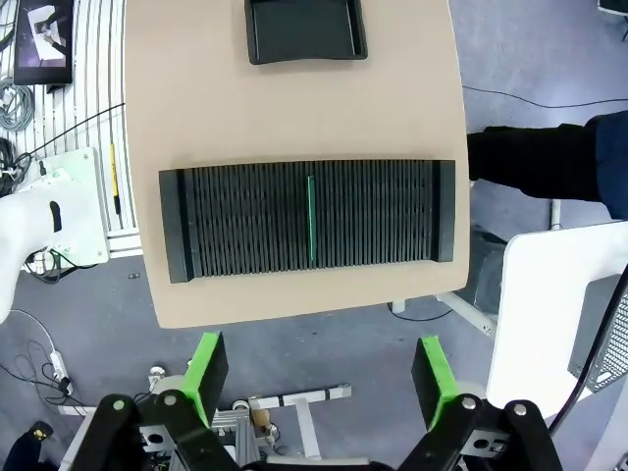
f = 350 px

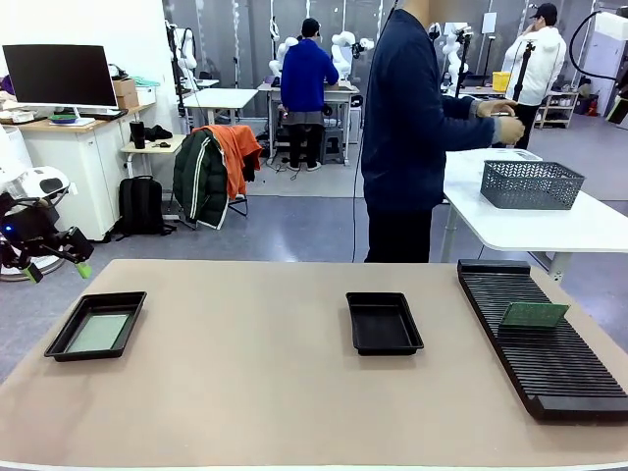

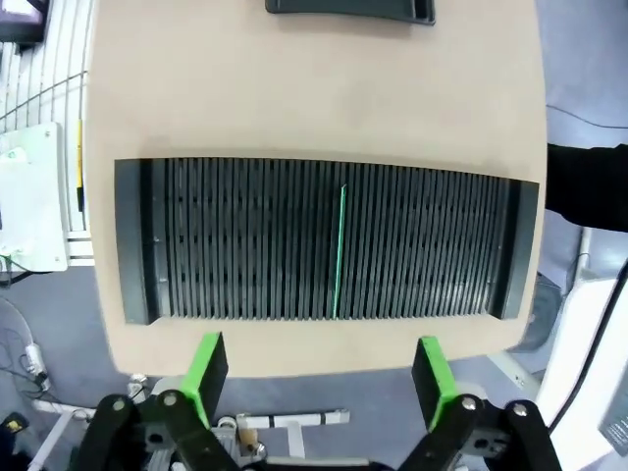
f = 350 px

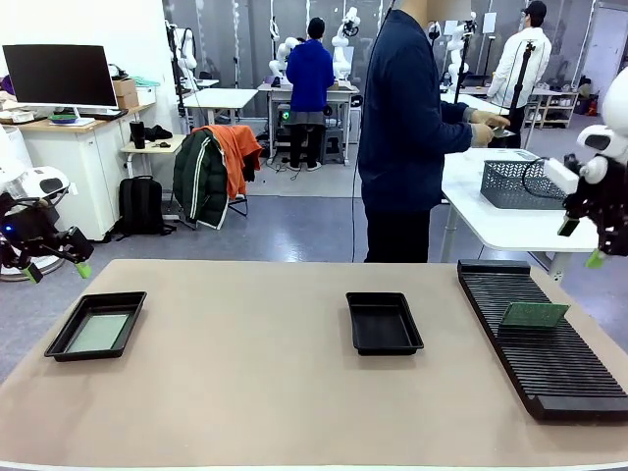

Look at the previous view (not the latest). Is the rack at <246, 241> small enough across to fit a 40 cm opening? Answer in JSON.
{"result": true}
